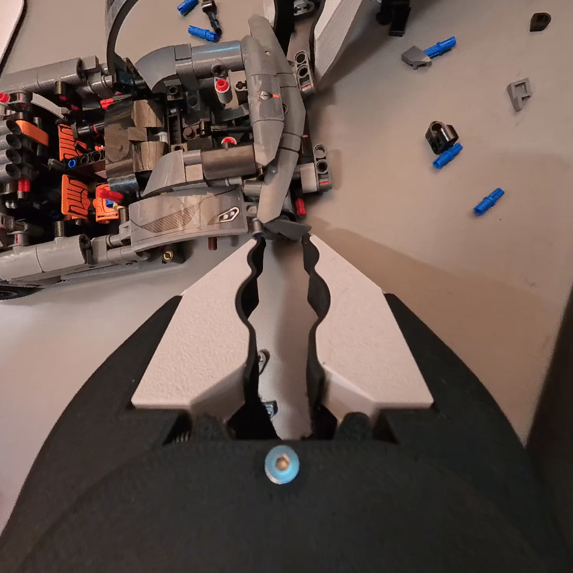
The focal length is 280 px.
the spot at (542, 416) depth (from camera):
5 inches
the spot at (542, 416) distance from the spot at (143, 493):
6 inches
closer to camera (the spot at (280, 422) vs the spot at (143, 493)):
the spot at (143, 493)
the spot at (418, 294) distance from lens:
6 inches
the spot at (425, 242) → the spot at (418, 294) length:
1 inch
depth reading for the spot at (425, 242):
6 inches
true distance the spot at (280, 422) to the spot at (136, 174):
6 inches
distance camera to the spot at (530, 126):
5 inches
